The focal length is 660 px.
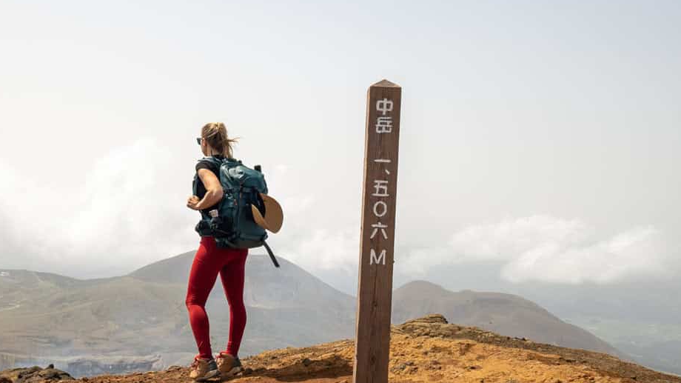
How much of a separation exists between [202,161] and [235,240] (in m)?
1.27

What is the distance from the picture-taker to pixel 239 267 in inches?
391

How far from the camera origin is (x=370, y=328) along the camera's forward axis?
7.88m

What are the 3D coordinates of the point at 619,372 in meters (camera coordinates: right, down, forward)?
(4.12, 2.77, 10.97)

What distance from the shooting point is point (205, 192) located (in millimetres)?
9523

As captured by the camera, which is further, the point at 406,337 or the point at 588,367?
the point at 406,337

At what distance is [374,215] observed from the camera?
26.0 feet

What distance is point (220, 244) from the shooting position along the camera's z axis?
952 centimetres

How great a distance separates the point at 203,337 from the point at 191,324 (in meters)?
0.28

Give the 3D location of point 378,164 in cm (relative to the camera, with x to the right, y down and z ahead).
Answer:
(40, -31, 793)

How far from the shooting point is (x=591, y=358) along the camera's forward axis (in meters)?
12.2

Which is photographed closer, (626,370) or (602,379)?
(602,379)

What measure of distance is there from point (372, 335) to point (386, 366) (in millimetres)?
396

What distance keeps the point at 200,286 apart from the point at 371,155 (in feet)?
11.6

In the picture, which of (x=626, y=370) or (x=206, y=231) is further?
(x=626, y=370)

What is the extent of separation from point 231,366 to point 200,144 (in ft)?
11.4

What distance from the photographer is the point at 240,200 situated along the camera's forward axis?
9555 mm

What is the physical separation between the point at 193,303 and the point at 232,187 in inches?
72.6

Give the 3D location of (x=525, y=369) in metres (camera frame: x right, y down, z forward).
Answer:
(2.53, 2.53, 9.95)

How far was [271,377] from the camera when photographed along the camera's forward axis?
9.75 meters

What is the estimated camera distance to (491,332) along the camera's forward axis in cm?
1368
